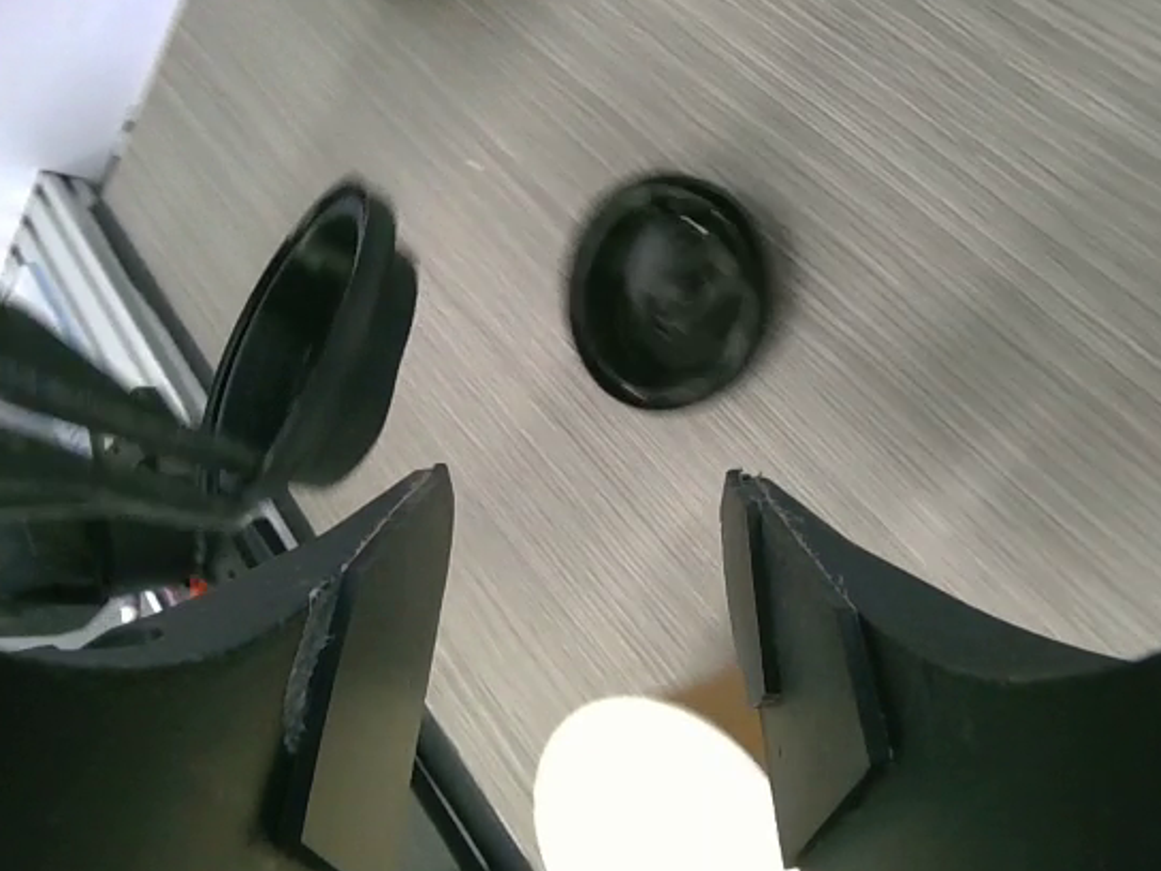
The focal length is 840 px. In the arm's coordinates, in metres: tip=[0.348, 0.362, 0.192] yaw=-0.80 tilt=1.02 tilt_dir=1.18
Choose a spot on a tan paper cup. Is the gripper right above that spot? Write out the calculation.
Tan paper cup: at (654, 803)
Where the gripper would land: (859, 457)
Offset right in the image: about -0.033 m
Offset up in the image: about -0.097 m
Image right, in the arm's axes = (cos(yaw), sin(yaw)) = (cos(-0.80), sin(-0.80)) = (0.697, -0.717)
Image up, in the arm's axes = (-sin(yaw), cos(yaw)) = (0.717, 0.697)
Move = offset right * image right + offset up * image up = -0.033 * (0.697, -0.717) + (-0.097) * (0.717, 0.697) = (-0.093, -0.044) m
Goal = tip + move = (0.348, 0.362) + (-0.093, -0.044) = (0.255, 0.318) m
Length of the move = sqrt((-0.093)^2 + (-0.044)^2) = 0.103 m
Lined up (within 0.02 m)? 0.103 >= 0.02, so no
